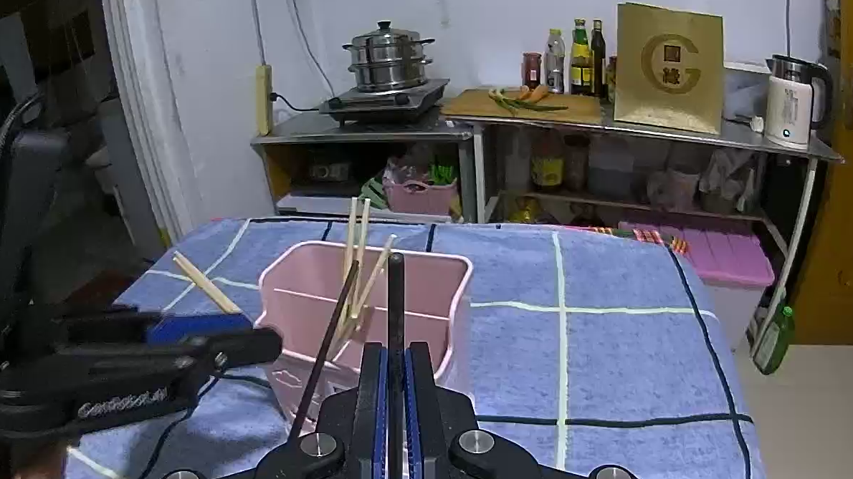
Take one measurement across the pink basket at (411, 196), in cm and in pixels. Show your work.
Physical size ≈ 21.2 cm
Opposite edges: (386, 197), (454, 198)
Apparent size = sqrt((454 - 386)^2 + (198 - 197)^2) = 68 px
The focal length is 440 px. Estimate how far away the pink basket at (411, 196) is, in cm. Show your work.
Distance from the camera = focal length * physical size / apparent size = 440 * 21.2 / 68 = 137.2 cm
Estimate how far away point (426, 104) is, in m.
1.317
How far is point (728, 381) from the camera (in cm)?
30.6
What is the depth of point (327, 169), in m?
1.516
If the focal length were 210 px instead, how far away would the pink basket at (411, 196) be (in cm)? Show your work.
Distance from the camera = focal length * physical size / apparent size = 210 * 21.2 / 68 = 65.5 cm
